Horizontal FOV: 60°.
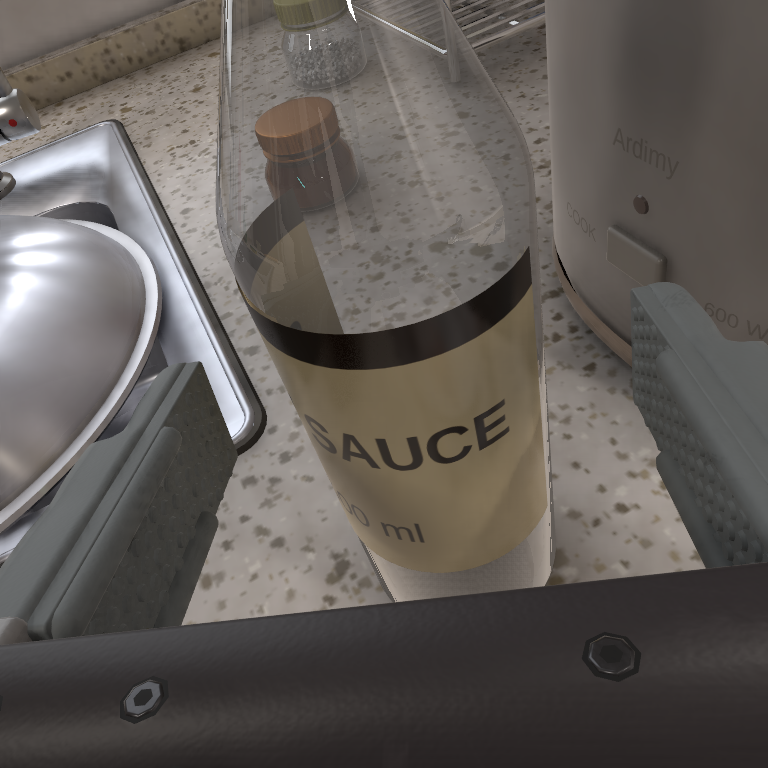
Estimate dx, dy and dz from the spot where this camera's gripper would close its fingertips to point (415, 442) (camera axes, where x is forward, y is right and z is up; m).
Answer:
(-0.007, -0.001, -0.014)

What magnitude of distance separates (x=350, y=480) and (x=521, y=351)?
0.180ft

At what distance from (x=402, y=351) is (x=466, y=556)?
3.17 inches

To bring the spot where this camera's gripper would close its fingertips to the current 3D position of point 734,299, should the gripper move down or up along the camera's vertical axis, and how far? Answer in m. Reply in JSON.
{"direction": "up", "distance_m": 0.025}

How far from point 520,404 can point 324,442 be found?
4.7 centimetres

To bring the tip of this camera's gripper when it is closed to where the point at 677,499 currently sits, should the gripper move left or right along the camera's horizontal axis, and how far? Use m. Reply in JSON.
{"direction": "right", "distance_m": 0.044}

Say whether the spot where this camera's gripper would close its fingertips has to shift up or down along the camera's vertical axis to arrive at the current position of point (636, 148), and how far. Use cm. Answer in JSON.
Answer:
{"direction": "up", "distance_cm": 7.4}

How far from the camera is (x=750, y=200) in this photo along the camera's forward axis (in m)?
0.18

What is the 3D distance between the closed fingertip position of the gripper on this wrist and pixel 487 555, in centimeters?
6.2

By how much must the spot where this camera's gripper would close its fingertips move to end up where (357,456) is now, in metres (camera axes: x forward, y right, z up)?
(0.002, -0.014, -0.018)

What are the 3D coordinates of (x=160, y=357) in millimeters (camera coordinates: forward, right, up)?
(617, -207, 25)

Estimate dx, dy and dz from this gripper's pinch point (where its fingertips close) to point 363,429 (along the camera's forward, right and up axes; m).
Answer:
(-0.008, -0.012, -0.011)

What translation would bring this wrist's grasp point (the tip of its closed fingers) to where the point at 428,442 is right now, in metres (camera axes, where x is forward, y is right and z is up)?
(-0.007, 0.002, -0.014)

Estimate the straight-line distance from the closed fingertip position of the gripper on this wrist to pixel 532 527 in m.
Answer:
0.07

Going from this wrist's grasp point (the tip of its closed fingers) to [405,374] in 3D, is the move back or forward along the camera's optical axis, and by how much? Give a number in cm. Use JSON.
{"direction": "back", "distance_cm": 2.3}

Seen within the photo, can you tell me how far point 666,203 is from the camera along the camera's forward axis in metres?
0.21

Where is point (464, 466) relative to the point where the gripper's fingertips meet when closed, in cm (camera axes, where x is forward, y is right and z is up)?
(0.2, 1.1, -2.0)

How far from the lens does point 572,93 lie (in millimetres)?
236

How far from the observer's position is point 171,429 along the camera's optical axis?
13.0cm

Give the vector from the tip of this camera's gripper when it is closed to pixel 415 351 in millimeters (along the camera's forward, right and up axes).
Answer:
(-27, -2, 5)
